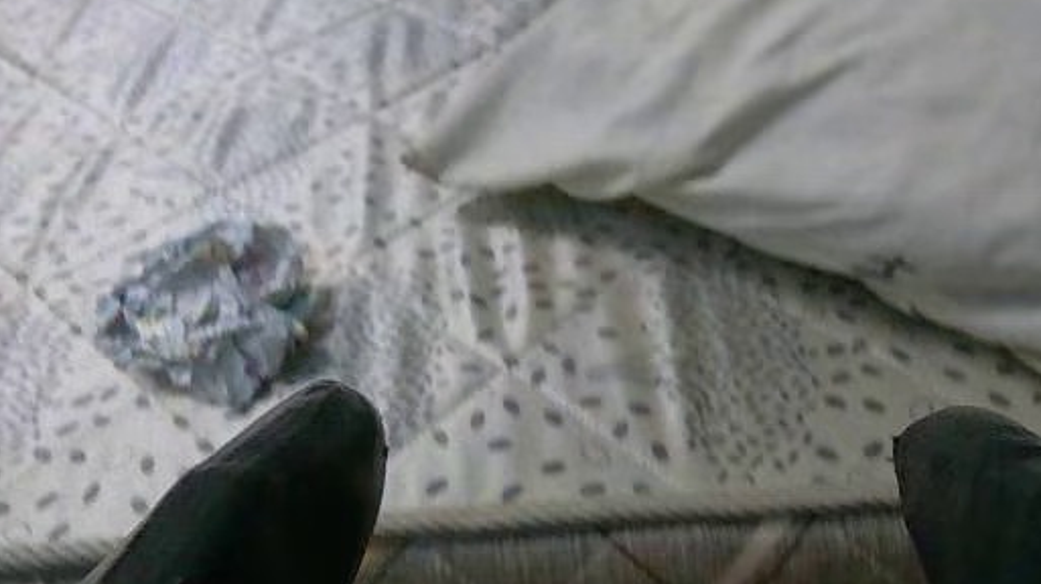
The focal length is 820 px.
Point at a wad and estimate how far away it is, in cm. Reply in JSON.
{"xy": [203, 309], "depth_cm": 31.7}
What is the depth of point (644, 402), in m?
0.31
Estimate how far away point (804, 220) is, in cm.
30.4
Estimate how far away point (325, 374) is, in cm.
32.8
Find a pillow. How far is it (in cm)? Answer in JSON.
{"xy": [833, 108], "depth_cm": 29.4}
